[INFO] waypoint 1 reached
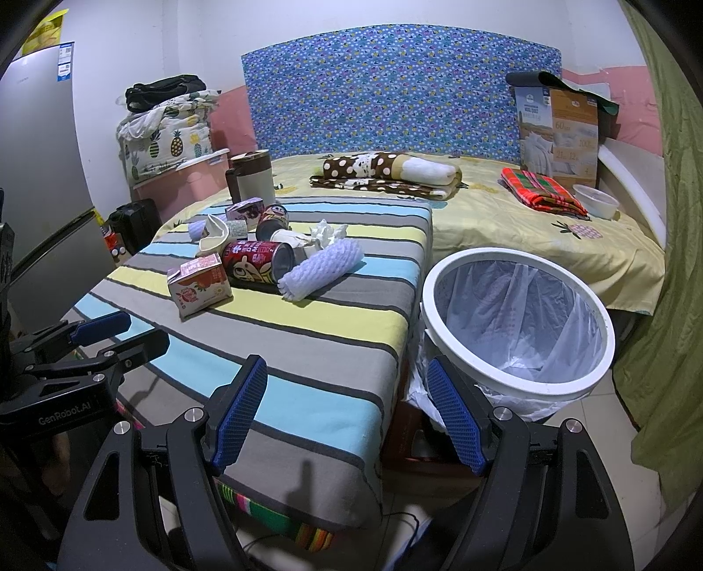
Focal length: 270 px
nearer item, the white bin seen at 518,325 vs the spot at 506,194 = The white bin seen at 518,325
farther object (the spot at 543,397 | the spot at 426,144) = The spot at 426,144
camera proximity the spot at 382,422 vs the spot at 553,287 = The spot at 382,422
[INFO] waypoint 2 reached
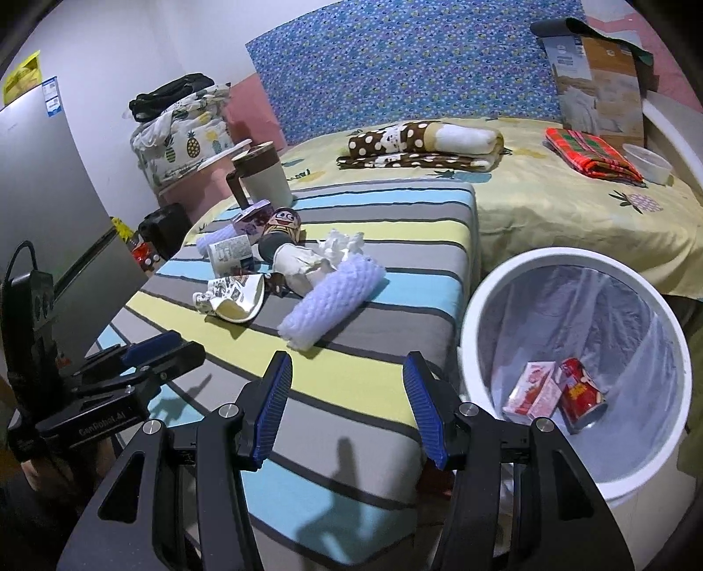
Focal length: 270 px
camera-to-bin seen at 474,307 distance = 201 mm
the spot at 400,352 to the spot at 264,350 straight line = 124 mm
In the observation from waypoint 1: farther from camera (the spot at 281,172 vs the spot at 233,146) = The spot at 233,146
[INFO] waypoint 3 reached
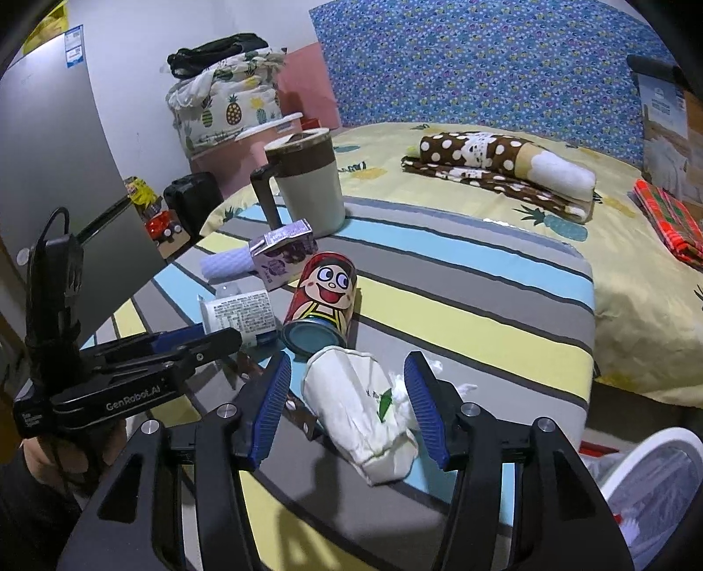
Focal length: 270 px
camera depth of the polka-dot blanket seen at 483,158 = 515 mm
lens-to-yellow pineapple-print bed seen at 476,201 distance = 499 mm
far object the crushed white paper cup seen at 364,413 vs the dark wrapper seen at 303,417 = The dark wrapper
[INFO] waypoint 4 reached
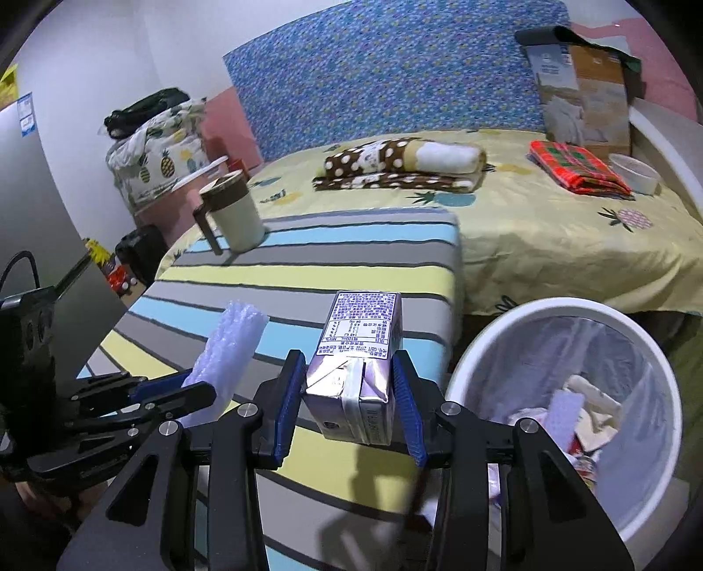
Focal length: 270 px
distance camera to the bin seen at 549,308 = 202 mm
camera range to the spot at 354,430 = 112 mm
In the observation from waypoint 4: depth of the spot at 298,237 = 443 mm
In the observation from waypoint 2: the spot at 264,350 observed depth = 241 mm
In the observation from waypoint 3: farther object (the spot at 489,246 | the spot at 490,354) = The spot at 489,246
